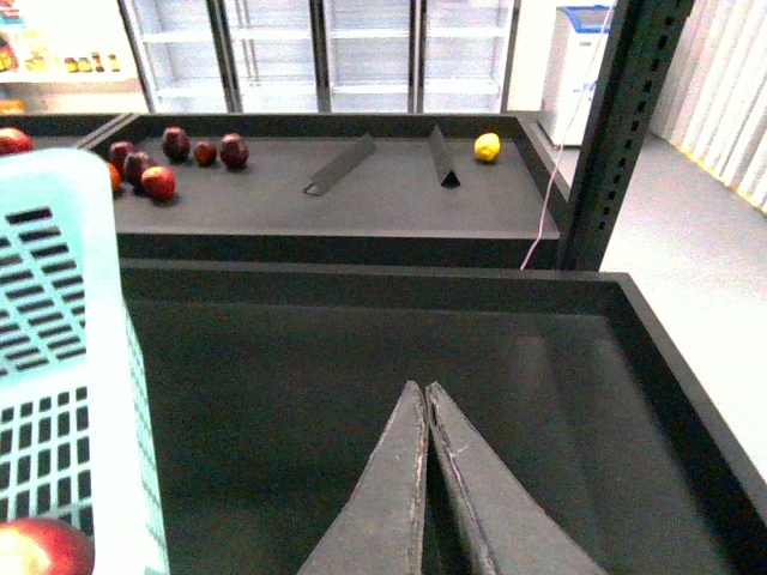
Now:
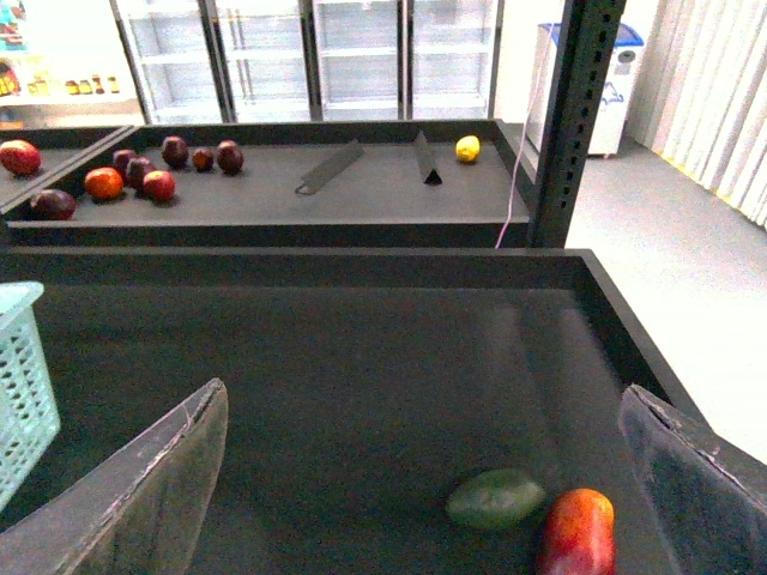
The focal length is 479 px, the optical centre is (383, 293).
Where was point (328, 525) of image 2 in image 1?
out of view
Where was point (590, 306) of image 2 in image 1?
[627, 338]
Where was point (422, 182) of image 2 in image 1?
[439, 184]
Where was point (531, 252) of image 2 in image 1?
[563, 275]
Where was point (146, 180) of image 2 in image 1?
[145, 176]
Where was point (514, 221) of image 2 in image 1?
[543, 237]
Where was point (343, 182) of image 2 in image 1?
[354, 182]
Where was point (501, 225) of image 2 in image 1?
[529, 242]
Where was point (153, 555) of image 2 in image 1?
on the gripper
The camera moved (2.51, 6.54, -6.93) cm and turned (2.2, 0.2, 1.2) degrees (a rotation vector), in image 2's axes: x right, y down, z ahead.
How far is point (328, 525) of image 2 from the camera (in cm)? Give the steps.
In image 1: out of view, so can't triangulate
Depth ≈ 48.5 cm
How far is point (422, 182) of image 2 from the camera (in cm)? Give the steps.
In image 1: (439, 184)
Lens distortion: small
With the camera's turn undone = (439, 184) rotated by (-2.2, -0.2, -1.2) degrees = (435, 202)
Shift in y = 202 − 182 = 20 px
Pixels from centre = 202 − 293 = -91 px
Depth = (focal length × move down − pixels from centre × move ahead) / shift = (479 × 6.54 − (-91) × (-6.93)) / 20 = (3132.66 − 630.63) / 20 = 2502.03 / 20 = 125.1 cm
